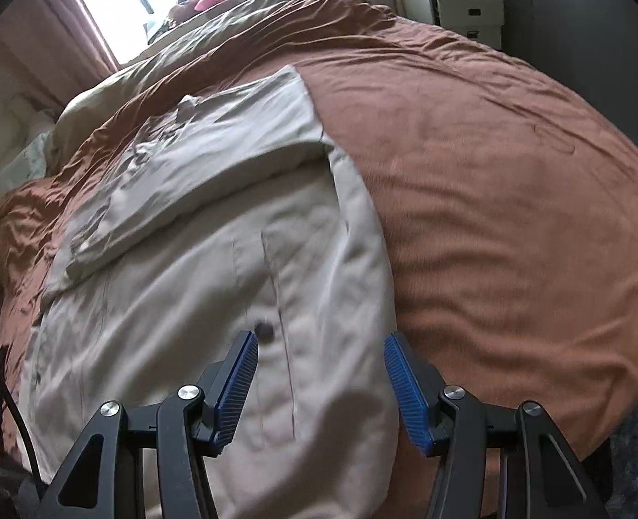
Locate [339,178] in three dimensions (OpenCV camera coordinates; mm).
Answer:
(19, -75, 266)

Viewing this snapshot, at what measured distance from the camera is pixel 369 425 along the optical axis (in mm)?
155

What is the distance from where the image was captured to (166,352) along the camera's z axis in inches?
9.01

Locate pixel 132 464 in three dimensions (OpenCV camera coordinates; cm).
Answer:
(-5.0, 5.5, 5.1)

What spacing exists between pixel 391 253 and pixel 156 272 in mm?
259

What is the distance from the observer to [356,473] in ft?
0.47

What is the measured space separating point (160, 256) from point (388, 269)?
268 mm

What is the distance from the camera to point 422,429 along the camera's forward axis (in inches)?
2.93

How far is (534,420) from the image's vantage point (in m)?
0.06

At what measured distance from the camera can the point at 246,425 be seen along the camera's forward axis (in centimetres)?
19.2

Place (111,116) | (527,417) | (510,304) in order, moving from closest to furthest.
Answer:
1. (527,417)
2. (510,304)
3. (111,116)

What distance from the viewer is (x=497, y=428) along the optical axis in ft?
0.21

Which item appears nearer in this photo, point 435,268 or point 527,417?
point 527,417

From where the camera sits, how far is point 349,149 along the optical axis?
31.4cm

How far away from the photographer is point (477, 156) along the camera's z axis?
268 millimetres

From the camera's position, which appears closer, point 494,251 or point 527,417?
point 527,417

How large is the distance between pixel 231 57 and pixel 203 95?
18.2 cm

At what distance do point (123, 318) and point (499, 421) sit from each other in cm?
33.9

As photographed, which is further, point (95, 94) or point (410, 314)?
point (95, 94)

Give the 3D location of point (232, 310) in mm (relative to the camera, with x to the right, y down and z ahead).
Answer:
(-74, 44, 239)

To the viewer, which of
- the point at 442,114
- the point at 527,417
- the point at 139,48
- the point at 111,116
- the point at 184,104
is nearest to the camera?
the point at 527,417

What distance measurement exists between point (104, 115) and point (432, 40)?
3.715 ft

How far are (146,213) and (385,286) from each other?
0.33 metres
